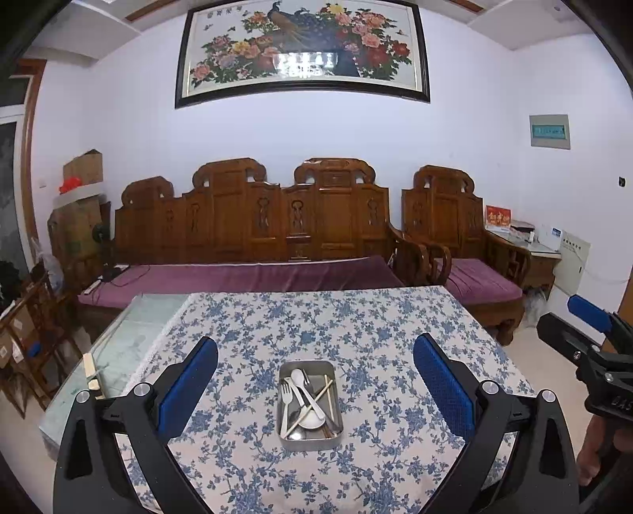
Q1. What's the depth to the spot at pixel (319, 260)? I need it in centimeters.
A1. 155.2 centimeters

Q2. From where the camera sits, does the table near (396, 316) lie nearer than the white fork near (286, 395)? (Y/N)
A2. N

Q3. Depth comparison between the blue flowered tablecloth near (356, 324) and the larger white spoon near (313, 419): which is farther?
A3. The blue flowered tablecloth

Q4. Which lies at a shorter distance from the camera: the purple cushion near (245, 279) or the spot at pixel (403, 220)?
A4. The purple cushion near (245, 279)

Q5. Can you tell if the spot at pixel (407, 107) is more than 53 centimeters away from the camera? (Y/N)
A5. Y

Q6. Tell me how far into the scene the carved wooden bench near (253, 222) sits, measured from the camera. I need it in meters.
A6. 1.511 meters

